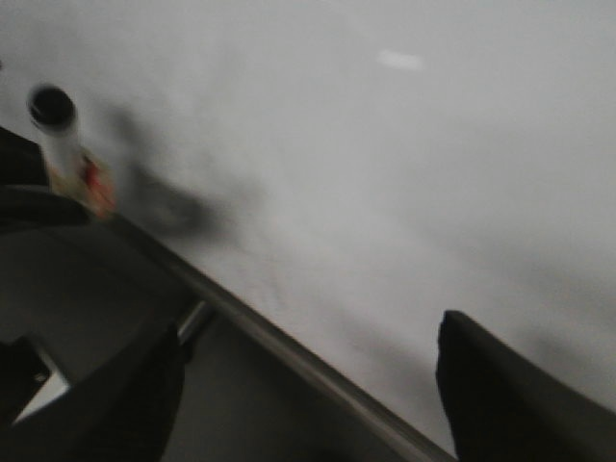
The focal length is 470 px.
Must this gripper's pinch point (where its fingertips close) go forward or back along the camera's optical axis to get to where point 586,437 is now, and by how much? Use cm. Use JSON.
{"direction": "back", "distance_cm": 5.2}

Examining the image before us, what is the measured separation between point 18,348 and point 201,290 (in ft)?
1.204

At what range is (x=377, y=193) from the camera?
0.674ft

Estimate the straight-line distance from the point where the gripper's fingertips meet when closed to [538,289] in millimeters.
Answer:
94

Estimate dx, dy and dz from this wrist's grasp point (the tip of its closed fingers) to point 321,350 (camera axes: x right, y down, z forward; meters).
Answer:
(0.005, 0.040, 0.143)

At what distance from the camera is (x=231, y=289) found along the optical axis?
0.311m

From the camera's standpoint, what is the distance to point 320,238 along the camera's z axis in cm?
23.8

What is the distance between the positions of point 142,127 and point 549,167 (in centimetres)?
26.5

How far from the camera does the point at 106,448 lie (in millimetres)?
74

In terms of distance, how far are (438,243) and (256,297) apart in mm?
139

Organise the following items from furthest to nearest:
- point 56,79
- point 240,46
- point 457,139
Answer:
point 56,79, point 240,46, point 457,139

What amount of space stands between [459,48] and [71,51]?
35.1 centimetres

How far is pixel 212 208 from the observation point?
29.9cm

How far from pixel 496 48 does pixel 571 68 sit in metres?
0.024

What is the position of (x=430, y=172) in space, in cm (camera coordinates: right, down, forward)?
(4.6, -1.9, 18.5)

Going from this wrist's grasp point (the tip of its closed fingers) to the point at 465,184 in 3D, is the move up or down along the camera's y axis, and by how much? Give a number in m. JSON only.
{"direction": "up", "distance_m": 0.045}

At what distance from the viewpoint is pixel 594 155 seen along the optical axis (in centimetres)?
14.4

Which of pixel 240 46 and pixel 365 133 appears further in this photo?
pixel 240 46

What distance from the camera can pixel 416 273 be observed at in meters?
0.203

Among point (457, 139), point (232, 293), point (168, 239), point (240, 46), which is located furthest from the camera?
point (168, 239)

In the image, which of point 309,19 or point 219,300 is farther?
point 219,300

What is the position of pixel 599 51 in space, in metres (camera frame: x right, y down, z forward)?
(0.083, -0.049, 0.137)

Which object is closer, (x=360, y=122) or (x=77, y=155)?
(x=360, y=122)

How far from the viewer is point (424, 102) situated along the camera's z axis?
0.584 ft

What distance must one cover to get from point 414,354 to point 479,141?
0.332 ft

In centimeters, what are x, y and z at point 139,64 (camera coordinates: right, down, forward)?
(-11.5, -10.4, 31.5)

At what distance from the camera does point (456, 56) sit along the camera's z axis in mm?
165
